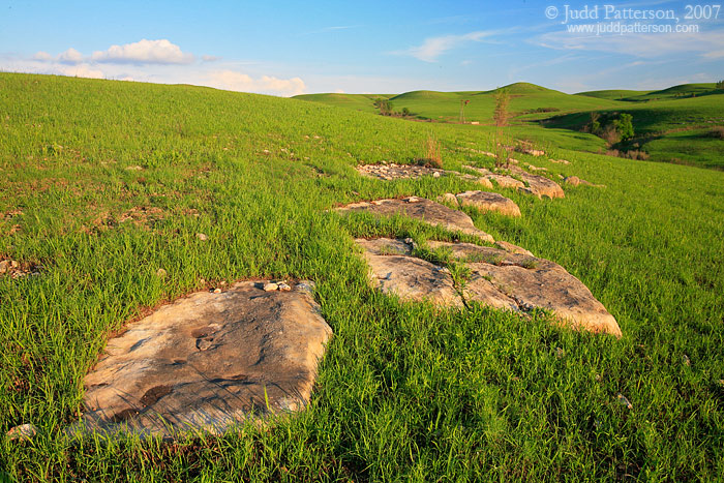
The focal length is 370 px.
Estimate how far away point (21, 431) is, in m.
1.854
